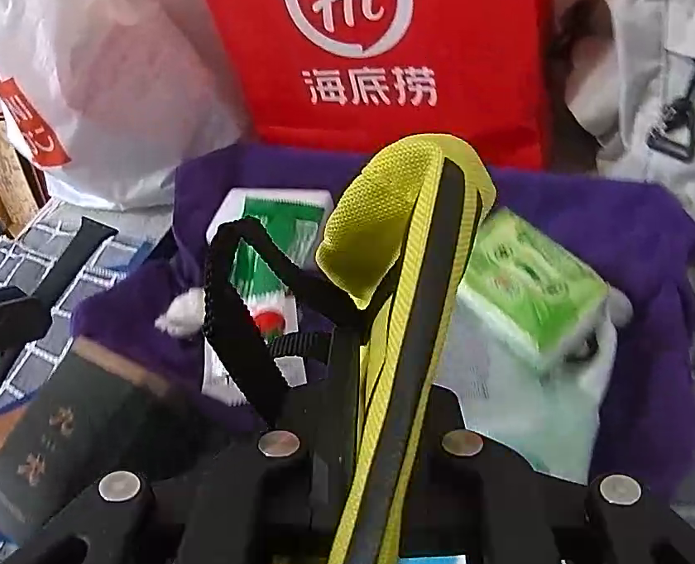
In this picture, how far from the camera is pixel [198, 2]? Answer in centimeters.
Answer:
42.9 centimeters.
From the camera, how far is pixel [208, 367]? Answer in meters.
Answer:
0.301 meters.
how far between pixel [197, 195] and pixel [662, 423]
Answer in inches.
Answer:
13.4 inches.
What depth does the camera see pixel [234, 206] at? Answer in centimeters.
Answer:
35.9 centimeters.
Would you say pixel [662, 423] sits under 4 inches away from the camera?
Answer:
No.
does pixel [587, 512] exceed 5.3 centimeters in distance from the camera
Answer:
Yes.
